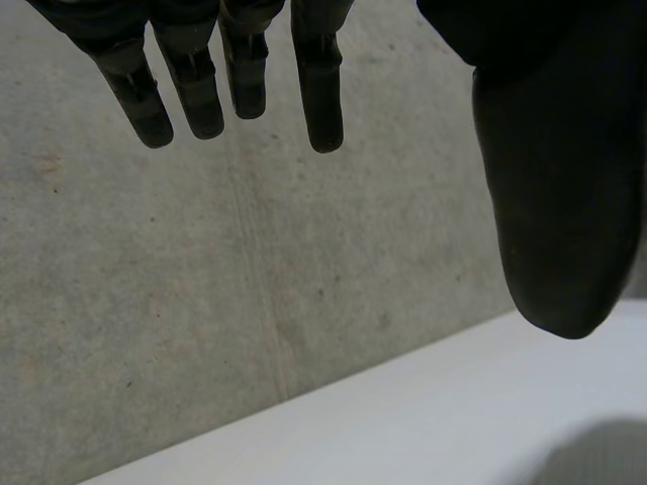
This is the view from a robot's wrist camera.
<question>What's the 3D distance the spot at (x=321, y=246) to the spot at (x=79, y=395)? (in centimeters)</question>
<answer>My estimate is 40.6cm.</answer>
<question>Between the spot at (x=321, y=246) and the spot at (x=10, y=214), what's closest to the camera?</question>
<answer>The spot at (x=10, y=214) is closer to the camera.</answer>
<question>Please tell me the depth of the spot at (x=79, y=395) as seen from the camera. (in centimeters)</question>
<answer>Depth: 50.7cm.</answer>
<question>Q: distance between the spot at (x=363, y=312) and the spot at (x=350, y=117)? (in centimeters)</question>
<answer>Straight line: 35.8cm.</answer>
<question>I need to know if the spot at (x=363, y=312) is closer than 140cm to the camera.</question>
<answer>yep</answer>
<question>Looking at this photo, what's the depth of the spot at (x=350, y=117)? (in centimeters)</question>
<answer>Looks like 73.5cm.</answer>
<question>Quick one: depth of the spot at (x=54, y=135)? (in centimeters)</question>
<answer>52.3cm.</answer>
